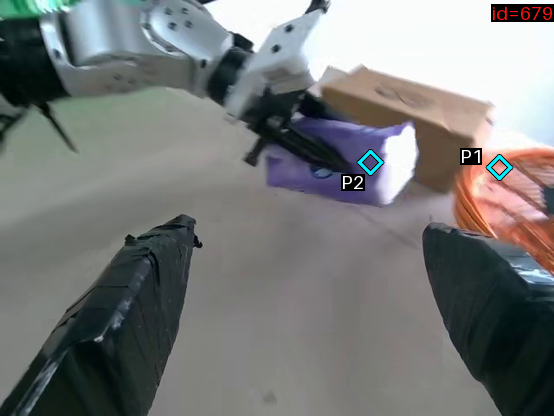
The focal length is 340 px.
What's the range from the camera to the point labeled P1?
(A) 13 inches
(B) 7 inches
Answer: A
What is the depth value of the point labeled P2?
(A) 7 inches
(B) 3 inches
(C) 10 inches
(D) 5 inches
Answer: C
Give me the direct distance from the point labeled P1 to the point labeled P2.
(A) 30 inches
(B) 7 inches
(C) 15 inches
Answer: B
